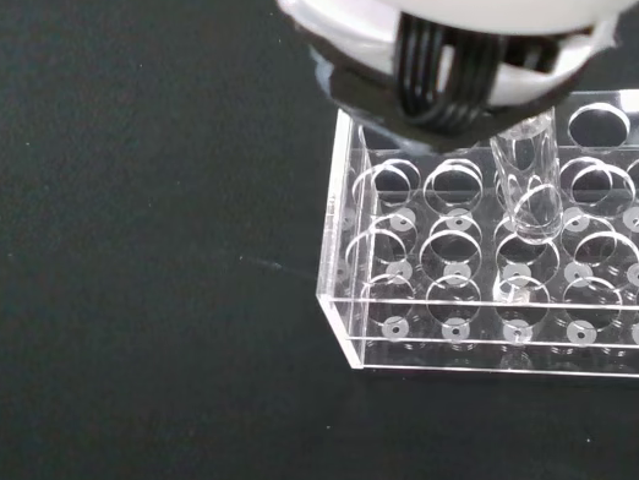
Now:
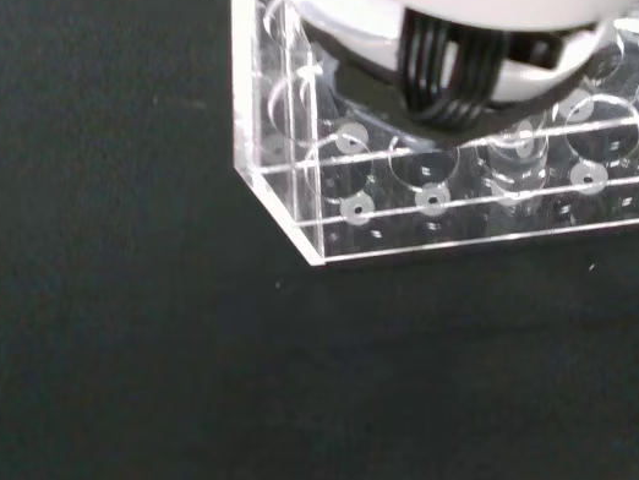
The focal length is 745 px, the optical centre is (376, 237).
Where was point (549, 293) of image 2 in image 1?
[547, 423]
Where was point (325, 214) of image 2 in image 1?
[366, 328]
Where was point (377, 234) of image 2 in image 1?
[408, 347]
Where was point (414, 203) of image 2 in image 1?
[441, 334]
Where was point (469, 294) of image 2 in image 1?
[480, 415]
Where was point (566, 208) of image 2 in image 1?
[569, 352]
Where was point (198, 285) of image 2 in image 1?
[253, 374]
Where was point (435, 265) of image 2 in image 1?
[454, 385]
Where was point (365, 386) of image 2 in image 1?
out of view
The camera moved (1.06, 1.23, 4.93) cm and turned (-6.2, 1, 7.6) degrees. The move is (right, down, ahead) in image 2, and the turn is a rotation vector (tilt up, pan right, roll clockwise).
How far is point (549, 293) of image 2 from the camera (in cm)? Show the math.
Same point in image 1: (547, 423)
Lens distortion: small
Without the rotation = (547, 423) rotated by (6.2, -1, -7.6) degrees = (548, 316)
Parallax in y = 316 - 293 = 23 px
Pixels from centre = 316 - 237 = 79 px
Depth = (focal length · move down - pixels from centre · move ahead) / parallax = (745 · 1.23 - 79 · 4.93) / 23 = (916.35 - 389.47) / 23 = 526.88 / 23 = 22.9 cm
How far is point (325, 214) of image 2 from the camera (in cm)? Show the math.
Same point in image 1: (366, 328)
Lens distortion: small
Without the rotation = (366, 328) rotated by (6.2, -1, -7.6) degrees = (360, 249)
Parallax in x = 360 - 325 = 35 px
Pixels from centre = 360 - 376 = -16 px
Depth = (focal length · move right - pixels from centre · move ahead) / parallax = (745 · 1.06 - (-16) · 4.93) / 35 = (789.7 - (-78.88)) / 35 = 868.58 / 35 = 24.8 cm
